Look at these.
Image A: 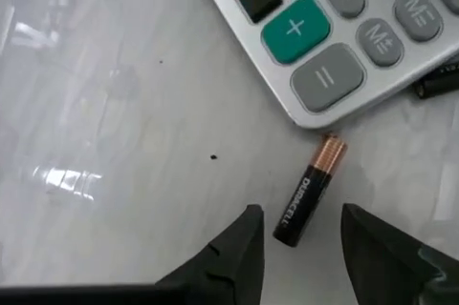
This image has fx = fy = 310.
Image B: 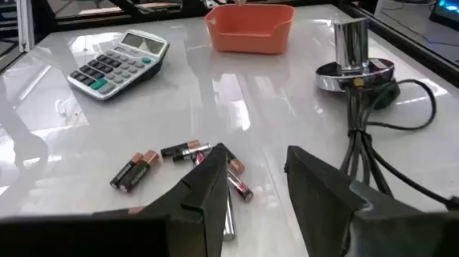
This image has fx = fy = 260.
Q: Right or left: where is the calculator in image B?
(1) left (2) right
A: (1)
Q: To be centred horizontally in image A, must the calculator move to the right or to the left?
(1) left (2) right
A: (1)
